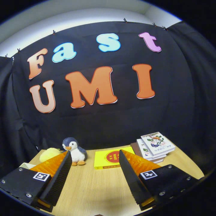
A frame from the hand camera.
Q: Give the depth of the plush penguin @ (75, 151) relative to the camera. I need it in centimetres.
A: 51.8
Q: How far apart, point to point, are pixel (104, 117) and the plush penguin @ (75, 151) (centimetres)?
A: 34.5
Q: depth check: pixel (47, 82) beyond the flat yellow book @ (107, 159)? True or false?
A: True
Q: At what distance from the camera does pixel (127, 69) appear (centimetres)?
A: 64.3
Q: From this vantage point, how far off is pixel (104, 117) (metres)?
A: 0.727
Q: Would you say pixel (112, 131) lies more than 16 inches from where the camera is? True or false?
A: True
